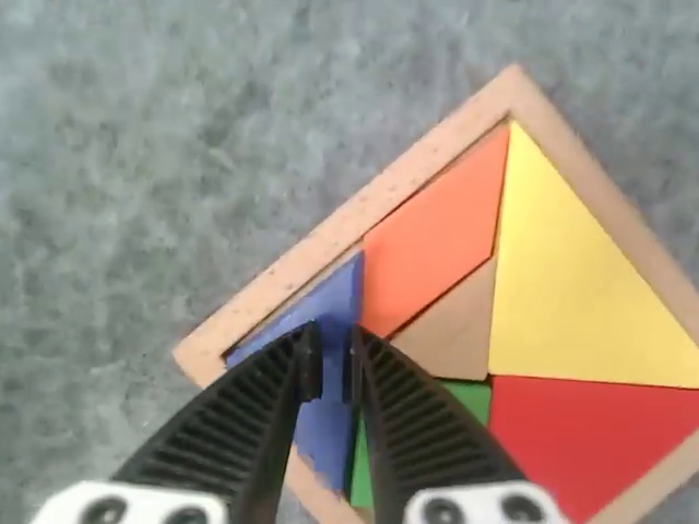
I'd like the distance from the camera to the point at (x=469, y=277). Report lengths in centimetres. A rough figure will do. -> 14 centimetres from the camera.
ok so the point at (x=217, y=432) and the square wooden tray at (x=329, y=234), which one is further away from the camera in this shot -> Farther: the square wooden tray at (x=329, y=234)
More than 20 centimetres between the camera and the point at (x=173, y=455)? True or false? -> false
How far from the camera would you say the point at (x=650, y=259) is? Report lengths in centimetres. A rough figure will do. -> 14 centimetres or so.
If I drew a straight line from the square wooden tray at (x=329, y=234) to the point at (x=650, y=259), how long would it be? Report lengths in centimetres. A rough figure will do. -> That's roughly 9 centimetres.
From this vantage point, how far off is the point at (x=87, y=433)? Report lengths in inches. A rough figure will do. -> The point at (x=87, y=433) sits about 6 inches away.
